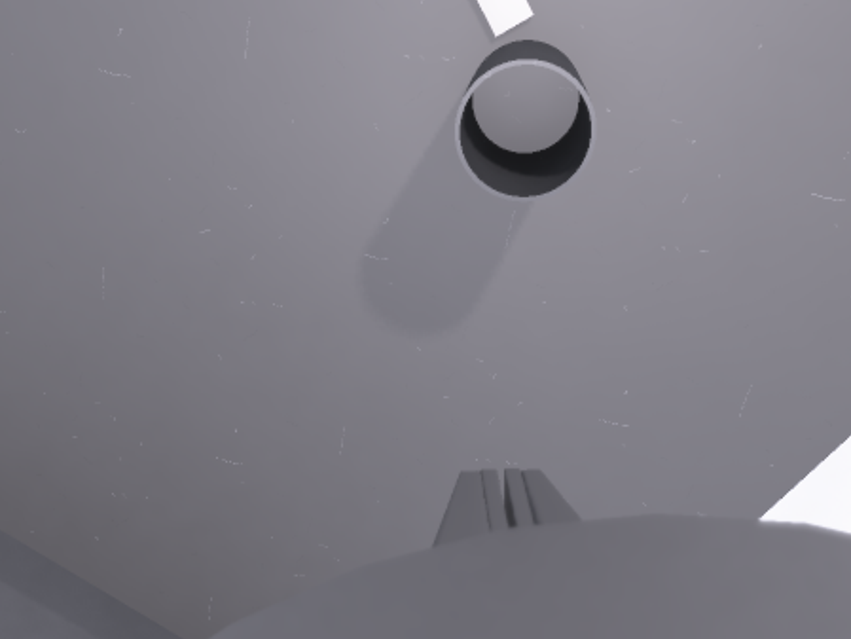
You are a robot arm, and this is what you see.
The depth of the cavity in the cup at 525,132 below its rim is 8.1 cm.
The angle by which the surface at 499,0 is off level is 0°.
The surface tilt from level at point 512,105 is 0°.
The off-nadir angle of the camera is 23°.
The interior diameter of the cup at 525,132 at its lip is 5.3 cm.
